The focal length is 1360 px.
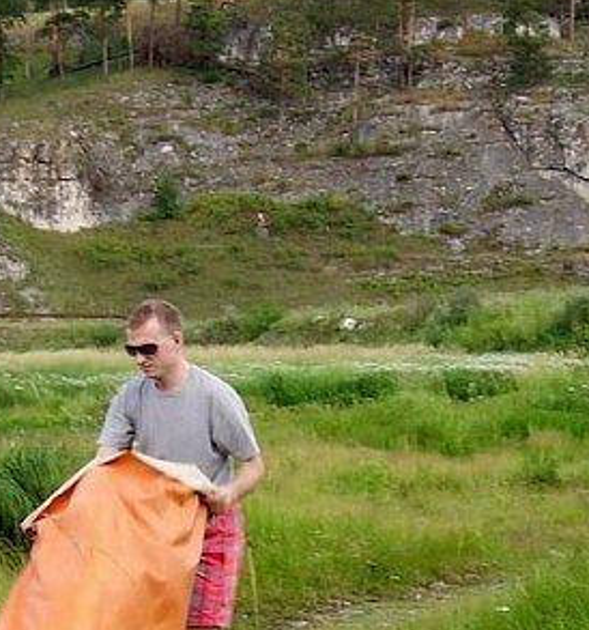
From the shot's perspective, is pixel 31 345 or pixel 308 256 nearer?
pixel 31 345

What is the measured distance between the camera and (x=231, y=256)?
69319 mm

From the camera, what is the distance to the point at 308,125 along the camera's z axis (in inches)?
3183

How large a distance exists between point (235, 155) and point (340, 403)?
2378 inches

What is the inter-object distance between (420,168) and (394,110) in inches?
220

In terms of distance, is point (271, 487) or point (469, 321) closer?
point (271, 487)

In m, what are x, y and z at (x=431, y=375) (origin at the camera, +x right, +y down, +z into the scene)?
(2.29, 1.01, 22.74)

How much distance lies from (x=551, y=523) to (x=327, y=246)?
194 feet

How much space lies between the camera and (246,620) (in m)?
9.25

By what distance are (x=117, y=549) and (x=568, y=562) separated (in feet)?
10.2

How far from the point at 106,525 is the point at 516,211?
67.0 metres

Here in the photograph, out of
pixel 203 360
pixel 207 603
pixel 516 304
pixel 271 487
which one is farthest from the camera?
pixel 516 304

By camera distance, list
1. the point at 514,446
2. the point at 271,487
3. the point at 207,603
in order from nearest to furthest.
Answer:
the point at 207,603 < the point at 271,487 < the point at 514,446

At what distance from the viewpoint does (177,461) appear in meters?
6.08

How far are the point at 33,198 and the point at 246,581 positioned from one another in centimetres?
6548

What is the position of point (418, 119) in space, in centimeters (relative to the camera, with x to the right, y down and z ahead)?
(703, -1106, 7813)

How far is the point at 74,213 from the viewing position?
7425cm

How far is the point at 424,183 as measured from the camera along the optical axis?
243 feet

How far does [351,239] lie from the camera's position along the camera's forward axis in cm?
7082

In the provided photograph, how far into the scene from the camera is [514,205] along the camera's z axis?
71429 mm

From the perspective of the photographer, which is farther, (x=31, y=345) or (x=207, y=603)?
(x=31, y=345)

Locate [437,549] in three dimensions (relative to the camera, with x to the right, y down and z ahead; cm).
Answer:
(112, 183, 1055)

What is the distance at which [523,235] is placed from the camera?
2740 inches
